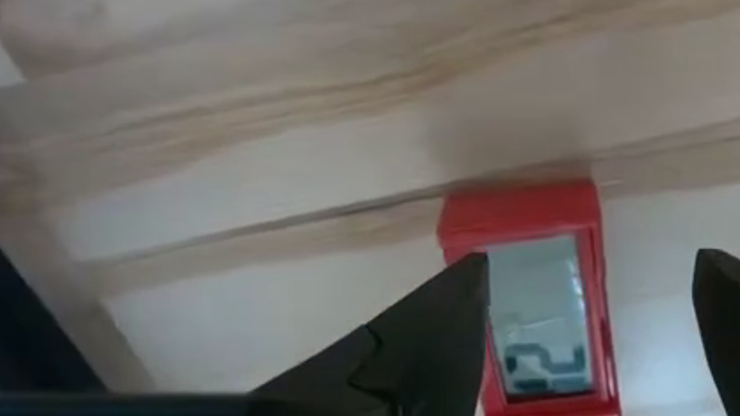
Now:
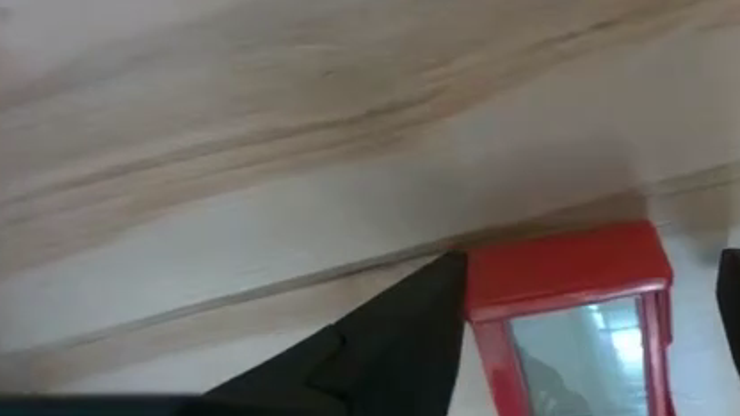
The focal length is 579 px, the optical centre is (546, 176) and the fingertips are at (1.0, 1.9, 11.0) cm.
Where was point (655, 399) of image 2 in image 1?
[594, 330]
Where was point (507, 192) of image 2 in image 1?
[481, 150]
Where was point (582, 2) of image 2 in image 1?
[544, 1]
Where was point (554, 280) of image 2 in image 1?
[512, 220]
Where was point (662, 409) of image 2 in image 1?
[600, 339]
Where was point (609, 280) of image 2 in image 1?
[555, 222]
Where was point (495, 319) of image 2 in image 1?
[461, 246]
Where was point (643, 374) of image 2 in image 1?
[583, 306]
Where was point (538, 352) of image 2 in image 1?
[494, 275]
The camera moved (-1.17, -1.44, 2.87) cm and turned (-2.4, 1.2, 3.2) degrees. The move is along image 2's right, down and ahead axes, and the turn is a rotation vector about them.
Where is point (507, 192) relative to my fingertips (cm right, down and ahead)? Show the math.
Match in image 1: (481, 150)
Lens distortion: small
Without the rotation = (481, 150) rotated by (2.4, -1.2, -3.2) degrees = (466, 130)
Shift in y = 130 - 192 = -62 px
Pixels from centre = 130 - 176 = -46 px
Depth = (focal length × move down - pixels from centre × move ahead) / shift = (579 × (-1.44) - (-46) × 2.87) / (-62) = (-833.76 - (-132.02)) / (-62) = -701.74 / (-62) = 11.3 cm
Right of the camera = (x - centre x) × depth / focal length = (507 - 546) × 11.3 / 579 = -0.8 cm
Down from the camera = (y - centre y) × depth / focal length = (192 - 176) × 11.3 / 579 = 0.3 cm
From the fingertips = (right, down, depth) - fingertips = (-0.8, 0.3, 11.3) - (1.0, 1.9, 11.0) = (-1.8, -1.6, 0.3) cm
Would the fingertips close on that exact spot? maybe
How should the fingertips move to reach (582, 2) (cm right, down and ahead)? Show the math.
Match in image 1: (544, 1)
Lens distortion: small
Without the rotation = (544, 1) rotated by (2.4, -1.2, -3.2) degrees = (521, -25)
Shift in x = 521 - 582 = -61 px
Pixels from centre = 521 - 546 = -25 px
Depth = (focal length × move right - pixels from centre × move ahead) / shift = (579 × (-1.17) - (-25) × 2.87) / (-61) = (-677.43 - (-71.75)) / (-61) = -605.68 / (-61) = 9.9 cm
Right of the camera = (x - centre x) × depth / focal length = (582 - 546) × 9.9 / 579 = 0.6 cm
Down from the camera = (y - centre y) × depth / focal length = (2 - 176) × 9.9 / 579 = -3.0 cm
From the fingertips = (right, down, depth) - fingertips = (0.6, -3.0, 9.9) - (1.0, 1.9, 11.0) = (-0.4, -4.9, -1.1) cm
Would the fingertips close on that exact spot? no
